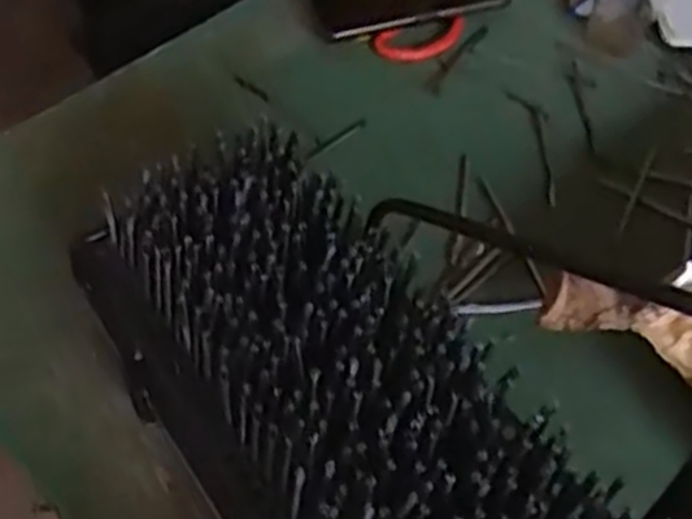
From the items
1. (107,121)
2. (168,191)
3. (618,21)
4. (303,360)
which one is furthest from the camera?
(618,21)

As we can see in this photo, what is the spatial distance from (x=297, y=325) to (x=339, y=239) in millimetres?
60

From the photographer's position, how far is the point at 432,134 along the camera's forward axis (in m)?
0.675

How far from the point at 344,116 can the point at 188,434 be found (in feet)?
1.045

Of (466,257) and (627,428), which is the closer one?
(627,428)

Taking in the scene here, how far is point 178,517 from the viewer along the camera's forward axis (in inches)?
18.70

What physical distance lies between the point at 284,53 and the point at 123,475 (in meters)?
0.394

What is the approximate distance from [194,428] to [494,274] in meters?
0.240

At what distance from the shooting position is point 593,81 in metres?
0.717

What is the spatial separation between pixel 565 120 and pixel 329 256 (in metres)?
0.324

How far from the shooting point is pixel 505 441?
37.3 centimetres

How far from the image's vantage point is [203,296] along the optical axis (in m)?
0.417

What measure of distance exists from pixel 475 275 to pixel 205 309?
23.3 centimetres

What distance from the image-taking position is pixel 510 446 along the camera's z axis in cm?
37.2

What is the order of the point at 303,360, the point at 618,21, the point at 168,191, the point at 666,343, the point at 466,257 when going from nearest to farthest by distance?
the point at 303,360
the point at 168,191
the point at 666,343
the point at 466,257
the point at 618,21

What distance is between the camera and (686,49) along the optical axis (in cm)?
72.9

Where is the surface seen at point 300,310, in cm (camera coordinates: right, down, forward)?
(-2.2, 2.4, 41.1)

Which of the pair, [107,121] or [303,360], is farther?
[107,121]

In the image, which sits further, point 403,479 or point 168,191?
point 168,191

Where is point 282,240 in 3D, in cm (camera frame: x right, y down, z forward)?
(-3.3, -1.0, 44.1)

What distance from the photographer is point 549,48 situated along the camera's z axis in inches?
29.12

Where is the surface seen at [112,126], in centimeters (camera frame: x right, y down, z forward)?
(-18.7, -10.7, 67.9)

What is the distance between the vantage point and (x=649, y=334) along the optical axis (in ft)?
1.690
